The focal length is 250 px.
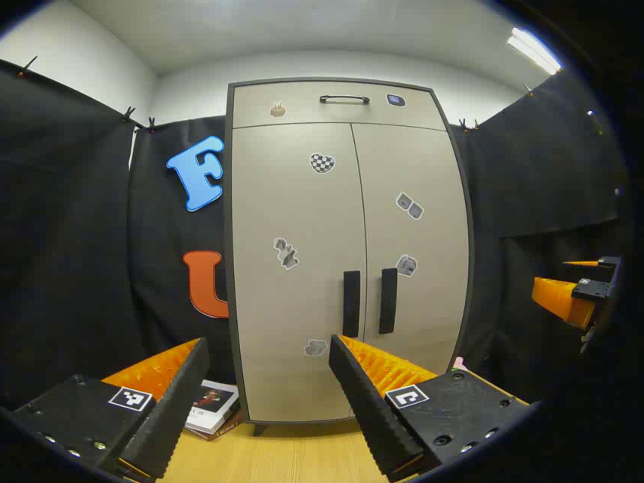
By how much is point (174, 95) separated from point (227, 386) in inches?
80.19

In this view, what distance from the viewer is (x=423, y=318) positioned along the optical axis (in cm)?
46.7

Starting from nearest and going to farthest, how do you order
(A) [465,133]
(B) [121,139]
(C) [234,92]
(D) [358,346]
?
(D) [358,346]
(C) [234,92]
(B) [121,139]
(A) [465,133]

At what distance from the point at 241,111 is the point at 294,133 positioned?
0.136 meters

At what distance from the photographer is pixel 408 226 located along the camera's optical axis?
18.36 inches

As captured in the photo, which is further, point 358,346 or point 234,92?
point 234,92

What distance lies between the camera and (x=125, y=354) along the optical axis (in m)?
0.576

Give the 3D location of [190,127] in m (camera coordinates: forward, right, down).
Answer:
(0.855, -0.575, -0.599)

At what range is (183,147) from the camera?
84.1cm

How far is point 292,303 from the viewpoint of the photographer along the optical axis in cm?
42.8

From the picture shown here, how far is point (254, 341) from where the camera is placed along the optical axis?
0.418 m

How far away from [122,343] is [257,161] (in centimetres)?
87.6

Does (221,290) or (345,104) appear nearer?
(345,104)

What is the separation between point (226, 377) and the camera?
82.3cm

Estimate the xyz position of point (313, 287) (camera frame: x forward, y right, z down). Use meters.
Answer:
(0.435, -0.013, 0.097)

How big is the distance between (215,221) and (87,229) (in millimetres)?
505

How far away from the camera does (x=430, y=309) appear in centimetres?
47.0

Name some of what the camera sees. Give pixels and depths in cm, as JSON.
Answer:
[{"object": "dark handle", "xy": [344, 99], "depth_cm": 45.5}, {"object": "tall beige shoe cabinet", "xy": [346, 247], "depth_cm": 44.5}]
